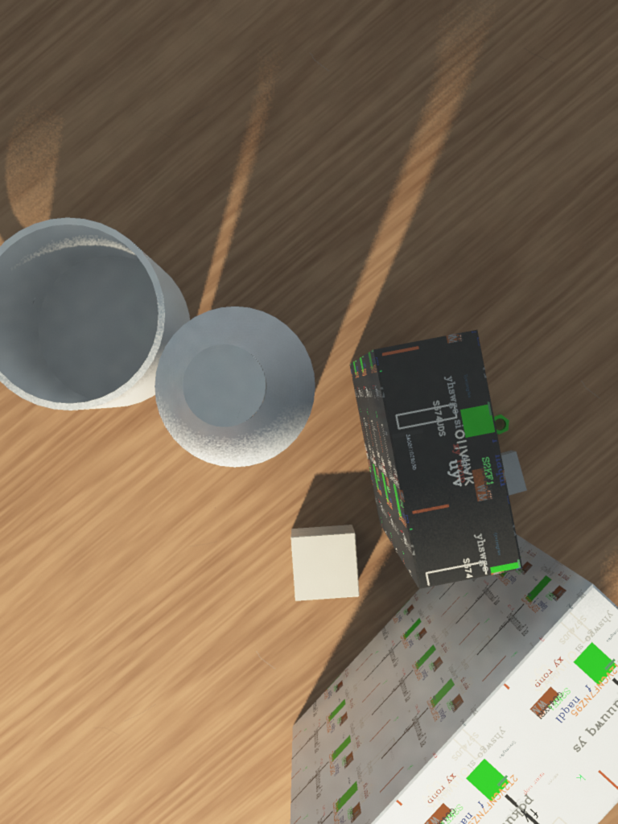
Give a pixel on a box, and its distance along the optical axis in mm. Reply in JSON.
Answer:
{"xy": [436, 459], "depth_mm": 385}

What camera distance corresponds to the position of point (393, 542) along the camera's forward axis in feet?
1.591

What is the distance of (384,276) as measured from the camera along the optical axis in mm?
575

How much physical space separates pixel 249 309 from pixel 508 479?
0.666ft

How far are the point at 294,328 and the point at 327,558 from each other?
0.128 meters

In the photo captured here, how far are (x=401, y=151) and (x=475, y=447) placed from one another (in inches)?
9.70

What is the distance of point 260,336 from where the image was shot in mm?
415

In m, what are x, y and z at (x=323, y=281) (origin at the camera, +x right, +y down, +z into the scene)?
(0.008, -0.073, 0.575)

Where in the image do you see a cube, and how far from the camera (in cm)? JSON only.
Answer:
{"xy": [324, 562], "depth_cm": 54.4}

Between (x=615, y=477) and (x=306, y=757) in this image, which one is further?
(x=615, y=477)

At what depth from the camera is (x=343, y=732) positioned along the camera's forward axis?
1.595 ft

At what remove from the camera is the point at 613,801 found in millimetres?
369

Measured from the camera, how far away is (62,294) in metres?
0.570

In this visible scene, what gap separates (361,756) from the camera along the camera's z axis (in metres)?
0.436

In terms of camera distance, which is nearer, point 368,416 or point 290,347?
point 290,347

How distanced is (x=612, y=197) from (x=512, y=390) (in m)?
0.121

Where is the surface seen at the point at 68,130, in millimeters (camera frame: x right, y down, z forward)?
(-133, -155, 573)

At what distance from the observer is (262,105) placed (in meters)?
0.573

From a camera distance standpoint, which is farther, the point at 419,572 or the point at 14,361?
the point at 14,361
